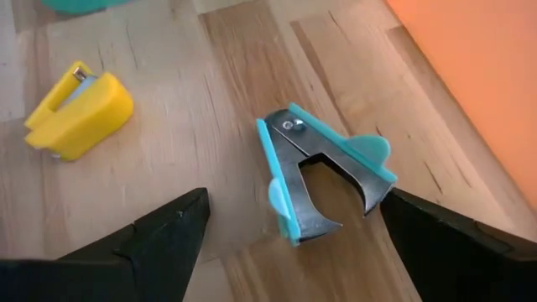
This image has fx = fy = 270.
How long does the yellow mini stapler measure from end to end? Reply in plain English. 3.6 cm or so.
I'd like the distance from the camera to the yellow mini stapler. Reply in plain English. 10.0 cm from the camera.
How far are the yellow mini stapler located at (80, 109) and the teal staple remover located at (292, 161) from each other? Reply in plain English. Around 8.1 cm, point to point.
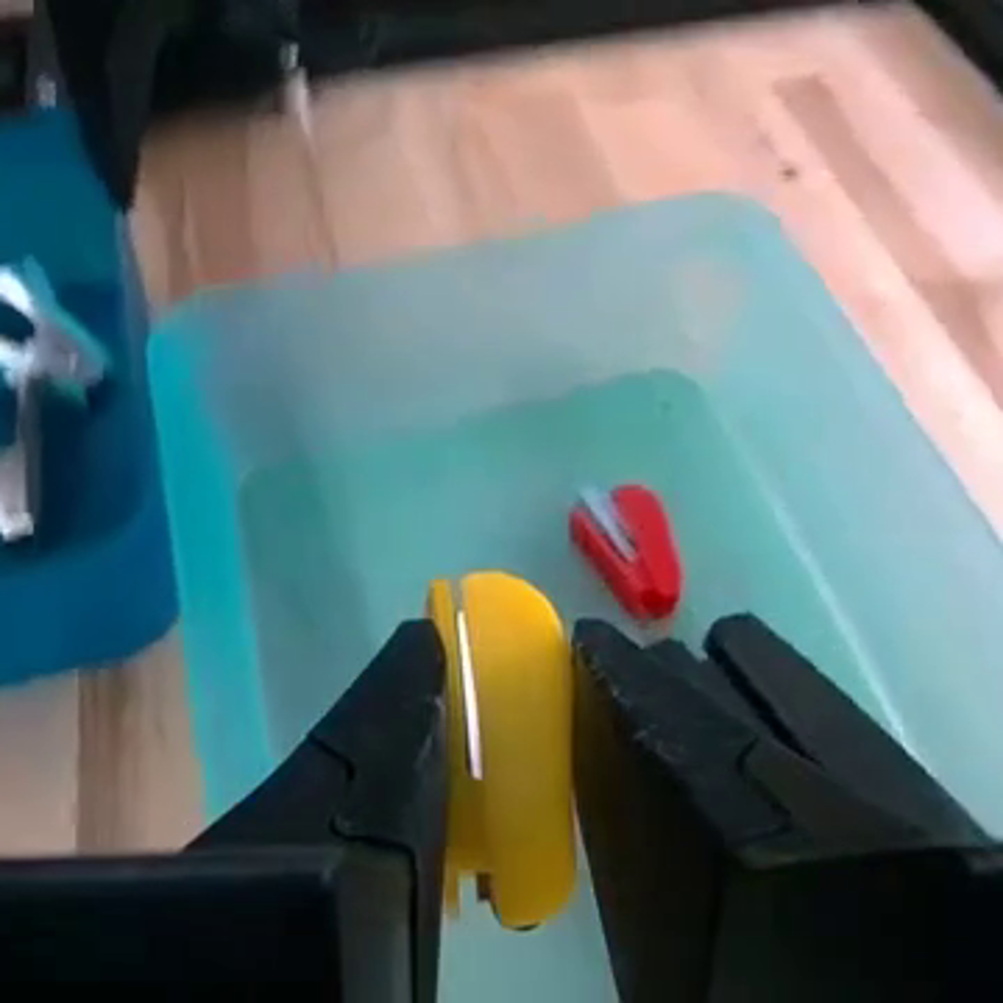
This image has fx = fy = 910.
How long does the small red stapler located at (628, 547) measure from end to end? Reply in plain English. 4.1 cm or so.
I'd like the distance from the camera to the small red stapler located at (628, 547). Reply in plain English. 26.8 cm from the camera.
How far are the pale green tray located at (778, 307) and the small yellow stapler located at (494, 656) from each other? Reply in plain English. Around 20.7 cm, point to point.
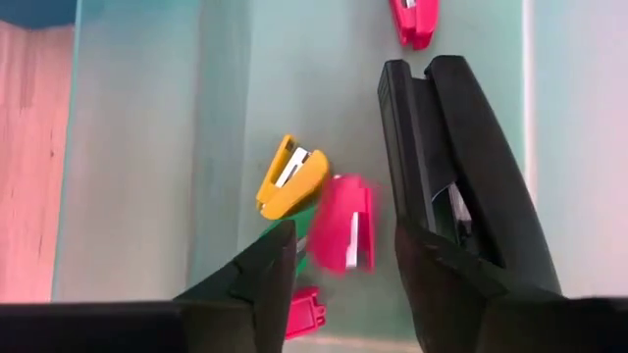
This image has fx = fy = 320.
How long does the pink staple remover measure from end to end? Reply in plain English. 4.0 cm or so.
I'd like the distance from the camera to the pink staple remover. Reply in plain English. 12.9 cm from the camera.
